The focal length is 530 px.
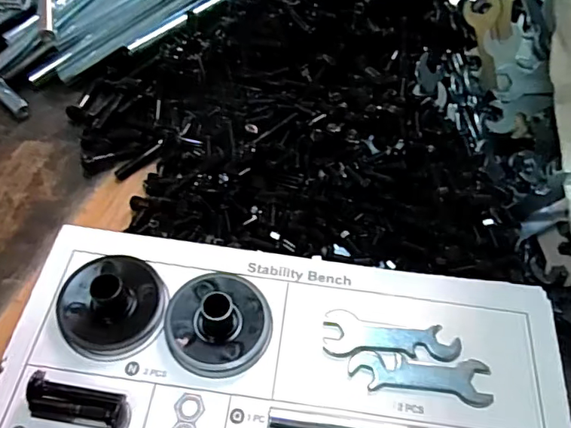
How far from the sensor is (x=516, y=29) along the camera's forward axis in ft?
1.44

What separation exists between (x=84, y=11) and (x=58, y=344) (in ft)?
1.19

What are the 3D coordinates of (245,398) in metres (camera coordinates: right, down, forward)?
(-0.026, 0.119, 0.342)

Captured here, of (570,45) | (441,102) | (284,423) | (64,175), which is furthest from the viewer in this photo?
(64,175)

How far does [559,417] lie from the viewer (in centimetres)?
34.6

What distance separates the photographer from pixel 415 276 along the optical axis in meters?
0.41

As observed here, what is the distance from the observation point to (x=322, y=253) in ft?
1.43

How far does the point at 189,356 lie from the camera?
35.5cm

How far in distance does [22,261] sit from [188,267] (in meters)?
0.14

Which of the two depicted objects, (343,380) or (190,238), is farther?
(190,238)

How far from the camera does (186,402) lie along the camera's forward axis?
1.112ft

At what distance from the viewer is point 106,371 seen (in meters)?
0.35

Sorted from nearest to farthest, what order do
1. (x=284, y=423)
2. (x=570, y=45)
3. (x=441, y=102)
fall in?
(x=284, y=423)
(x=570, y=45)
(x=441, y=102)

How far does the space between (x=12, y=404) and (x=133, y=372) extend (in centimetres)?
7.4

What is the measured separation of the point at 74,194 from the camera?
1.536ft

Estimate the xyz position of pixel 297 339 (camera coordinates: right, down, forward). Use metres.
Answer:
(0.008, 0.087, 0.366)

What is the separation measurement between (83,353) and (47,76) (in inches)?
12.37

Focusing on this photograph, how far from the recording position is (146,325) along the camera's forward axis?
14.46 inches

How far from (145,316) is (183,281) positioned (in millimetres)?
36

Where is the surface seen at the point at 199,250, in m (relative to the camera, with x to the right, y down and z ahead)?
(-0.067, 0.028, 0.411)

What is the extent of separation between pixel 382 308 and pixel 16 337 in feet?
0.83

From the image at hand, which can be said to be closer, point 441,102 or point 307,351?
point 307,351

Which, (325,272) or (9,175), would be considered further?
(9,175)
